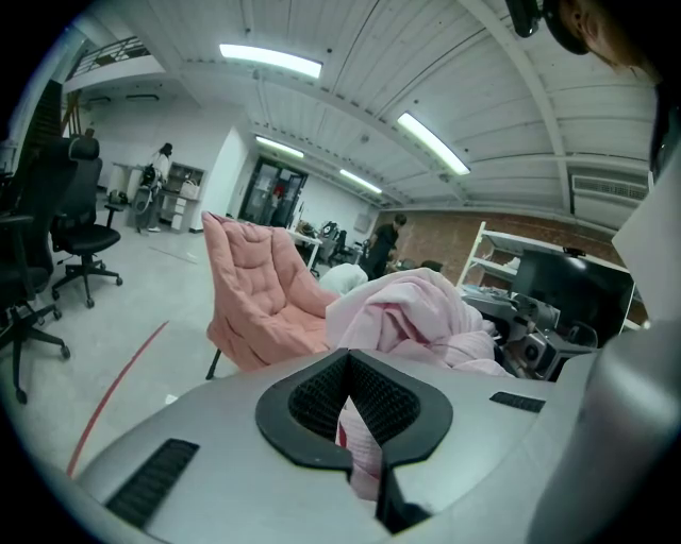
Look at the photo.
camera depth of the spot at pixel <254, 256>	0.80 meters
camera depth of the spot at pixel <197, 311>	1.05 meters
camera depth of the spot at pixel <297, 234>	2.37 meters
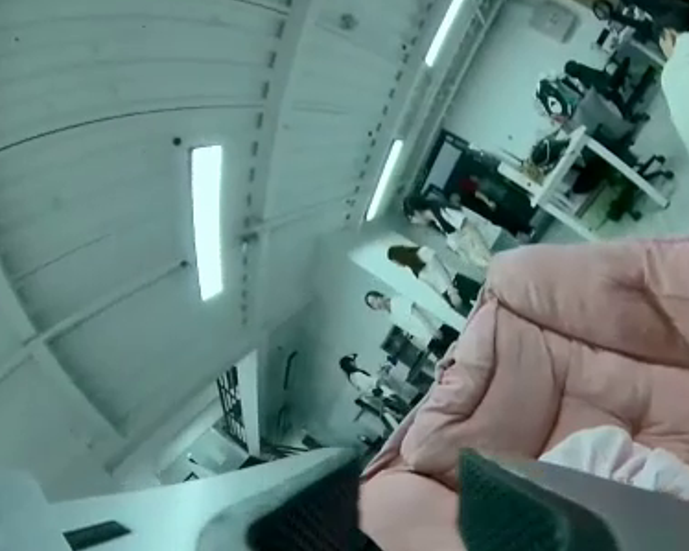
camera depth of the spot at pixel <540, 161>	1.50 meters
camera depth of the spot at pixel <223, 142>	2.14 meters
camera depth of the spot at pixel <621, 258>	0.32 meters
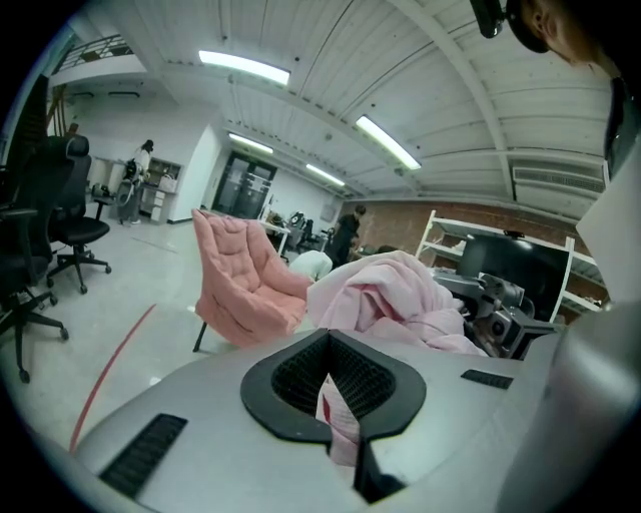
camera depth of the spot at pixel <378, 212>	4.36 meters
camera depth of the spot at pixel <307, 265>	1.77 meters
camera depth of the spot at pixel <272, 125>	2.86 meters
